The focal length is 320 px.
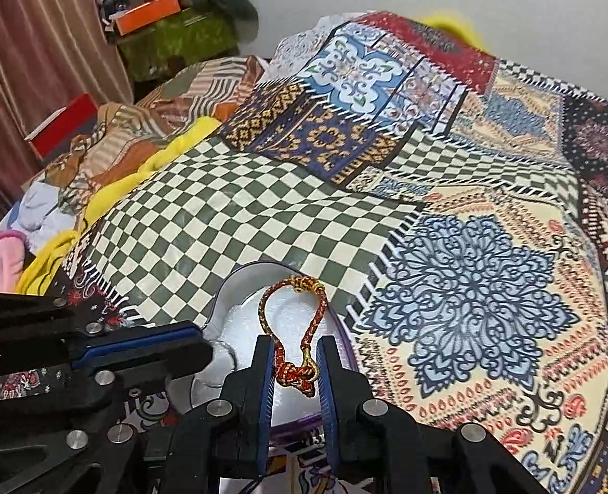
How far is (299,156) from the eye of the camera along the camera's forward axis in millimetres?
317

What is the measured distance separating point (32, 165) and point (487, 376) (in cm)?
181.4

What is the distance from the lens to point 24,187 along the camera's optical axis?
90.4 centimetres

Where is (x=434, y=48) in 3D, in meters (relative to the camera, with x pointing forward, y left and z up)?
(0.446, -0.228, 0.346)

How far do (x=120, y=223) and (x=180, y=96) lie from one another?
76.8cm

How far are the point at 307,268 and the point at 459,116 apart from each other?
1.095 feet

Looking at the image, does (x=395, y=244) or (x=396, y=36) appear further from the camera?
(x=396, y=36)

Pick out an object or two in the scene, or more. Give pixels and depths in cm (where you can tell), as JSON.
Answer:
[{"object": "red-and-gold cord bracelet", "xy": [315, 319]}, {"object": "patchwork bedspread", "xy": [481, 247], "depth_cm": 19.5}]

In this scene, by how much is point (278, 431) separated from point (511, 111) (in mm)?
531

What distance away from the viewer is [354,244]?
20.9 centimetres

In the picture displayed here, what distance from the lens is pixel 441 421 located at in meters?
0.129

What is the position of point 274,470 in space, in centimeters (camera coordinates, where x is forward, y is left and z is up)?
(12.8, 1.3, -10.8)

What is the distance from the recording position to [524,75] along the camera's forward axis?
0.447 m

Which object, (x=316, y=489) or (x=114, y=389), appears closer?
(x=114, y=389)

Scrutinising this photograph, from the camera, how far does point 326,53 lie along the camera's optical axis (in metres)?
0.381

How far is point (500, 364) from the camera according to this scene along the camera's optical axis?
5.41 inches

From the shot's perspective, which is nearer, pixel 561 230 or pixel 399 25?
pixel 561 230

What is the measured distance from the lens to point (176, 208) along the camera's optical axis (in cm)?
25.4
